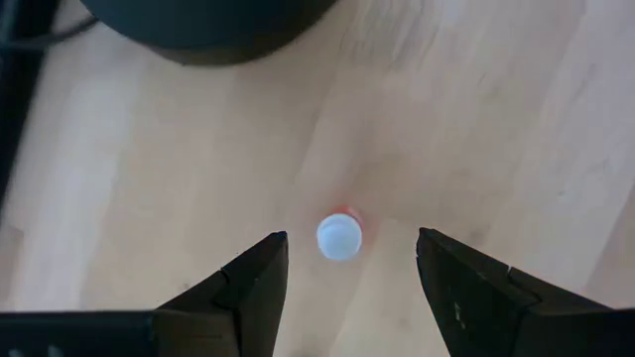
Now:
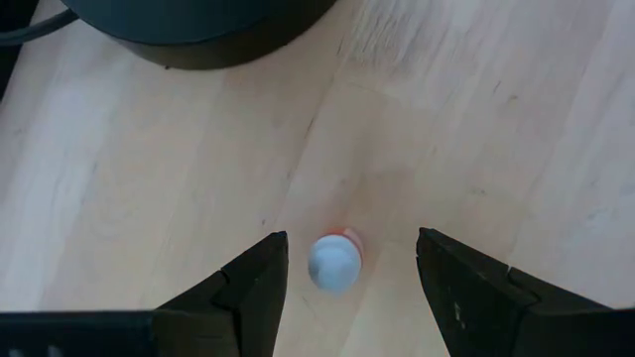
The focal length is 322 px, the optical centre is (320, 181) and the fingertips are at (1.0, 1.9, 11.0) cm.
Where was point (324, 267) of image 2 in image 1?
[330, 241]
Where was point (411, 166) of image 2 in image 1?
[406, 151]
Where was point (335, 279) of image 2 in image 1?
[340, 250]
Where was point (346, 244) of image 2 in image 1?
[350, 221]
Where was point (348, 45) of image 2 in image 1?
[348, 44]
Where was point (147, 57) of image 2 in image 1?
[165, 55]
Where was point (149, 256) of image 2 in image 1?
[173, 243]
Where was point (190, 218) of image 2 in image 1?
[208, 206]
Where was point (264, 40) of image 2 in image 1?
[272, 40]
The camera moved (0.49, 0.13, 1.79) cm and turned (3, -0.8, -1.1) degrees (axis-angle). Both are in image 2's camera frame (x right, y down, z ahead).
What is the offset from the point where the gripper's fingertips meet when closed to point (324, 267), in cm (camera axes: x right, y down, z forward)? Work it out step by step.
Same point in image 1: (330, 241)
Lens distortion: small
Corrected for the turn = (330, 241) rotated by (-3, 0.8, 1.1) degrees = (333, 259)
Shift in x = 333 - 324 = 9 px, too small to triangulate
Estimated depth: about 9.8 cm
Right of the camera = (x - centre x) * depth / focal length = (324 - 320) * 9.8 / 322 = 0.1 cm
Down from the camera = (y - centre y) * depth / focal length = (267 - 181) * 9.8 / 322 = 2.6 cm
Offset = (right, down, depth) - fingertips = (0.1, 2.6, 9.8) - (1.0, 1.9, 11.0) = (-0.9, 0.7, -1.2) cm
Between the fingers? yes
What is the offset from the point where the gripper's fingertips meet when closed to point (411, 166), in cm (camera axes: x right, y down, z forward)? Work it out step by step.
Same point in image 1: (406, 151)
Lens distortion: small
Corrected for the turn = (406, 151) rotated by (-3, 0.8, 1.1) degrees = (411, 170)
Shift in y = 170 - 166 = 4 px, too small to triangulate
Estimated depth: about 13.3 cm
Right of the camera = (x - centre x) * depth / focal length = (411 - 320) * 13.3 / 322 = 3.8 cm
Down from the camera = (y - centre y) * depth / focal length = (166 - 181) * 13.3 / 322 = -0.6 cm
Offset = (right, down, depth) - fingertips = (3.8, -0.6, 13.3) - (1.0, 1.9, 11.0) = (2.8, -2.5, 2.3) cm
Between the fingers? no
